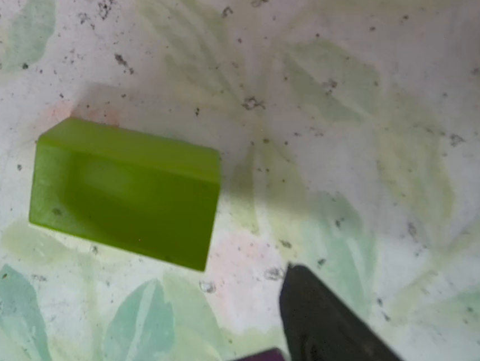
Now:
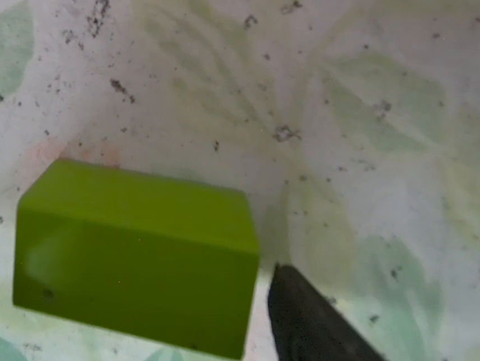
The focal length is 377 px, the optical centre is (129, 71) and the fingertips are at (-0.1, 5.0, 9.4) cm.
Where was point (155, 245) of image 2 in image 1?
[142, 175]
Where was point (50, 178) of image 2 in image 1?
[62, 127]
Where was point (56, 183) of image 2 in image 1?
[67, 130]
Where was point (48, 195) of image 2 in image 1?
[61, 137]
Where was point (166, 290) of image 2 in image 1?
[150, 212]
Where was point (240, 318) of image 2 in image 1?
[205, 236]
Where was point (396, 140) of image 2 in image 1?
[340, 112]
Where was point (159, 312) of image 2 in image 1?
[143, 230]
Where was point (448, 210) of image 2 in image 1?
[382, 171]
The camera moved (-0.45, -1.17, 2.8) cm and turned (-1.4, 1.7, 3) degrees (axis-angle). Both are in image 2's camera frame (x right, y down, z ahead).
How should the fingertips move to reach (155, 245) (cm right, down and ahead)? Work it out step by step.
Match in image 1: (142, 175)
Lens distortion: small
Without the rotation = (142, 175) rotated by (1.4, -1.7, -3) degrees = (136, 165)
Parallax in y = 165 - 245 = -80 px
Pixels from centre = 165 - 71 = 94 px
Depth = (focal length * move down - pixels from centre * move ahead) / parallax = (377 * (-1.17) - 94 * 2.8) / (-80) = (-441.09 - 263.2) / (-80) = -704.29 / (-80) = 8.8 cm
Right of the camera ≈ 0.6 cm
Down from the camera ≈ 3.8 cm
From the fingertips = (right, down, depth) - fingertips = (0.6, 3.8, 8.8) - (-0.1, 5.0, 9.4) = (0.7, -1.2, -0.6) cm
Between the fingers? maybe
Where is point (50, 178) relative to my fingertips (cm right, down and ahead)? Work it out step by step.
Match in image 1: (62, 127)
Lens distortion: small
Without the rotation = (62, 127) rotated by (1.4, -1.7, -3) degrees = (53, 122)
Parallax in y = 122 - 178 = -56 px
Pixels from centre = 122 - 71 = 51 px
Depth = (focal length * move down - pixels from centre * move ahead) / parallax = (377 * (-1.17) - 51 * 2.8) / (-56) = (-441.09 - 142.8) / (-56) = -583.89 / (-56) = 10.4 cm
Right of the camera ≈ -2.2 cm
Down from the camera ≈ 2.7 cm
From the fingertips = (right, down, depth) - fingertips = (-2.2, 2.7, 10.4) - (-0.1, 5.0, 9.4) = (-2.1, -2.3, 1.0) cm
Between the fingers? no
